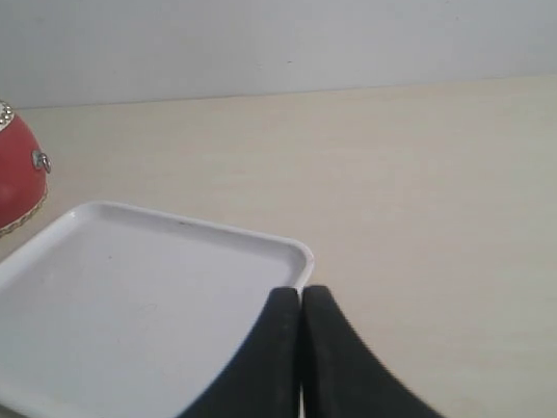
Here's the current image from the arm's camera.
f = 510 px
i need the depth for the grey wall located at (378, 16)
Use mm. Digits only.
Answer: 613
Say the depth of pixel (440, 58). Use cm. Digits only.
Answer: 63.8
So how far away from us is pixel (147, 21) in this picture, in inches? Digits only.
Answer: 26.0
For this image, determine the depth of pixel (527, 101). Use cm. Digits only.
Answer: 59.0
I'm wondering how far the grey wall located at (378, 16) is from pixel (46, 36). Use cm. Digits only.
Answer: 44.3
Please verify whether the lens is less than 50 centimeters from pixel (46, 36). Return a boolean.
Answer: false
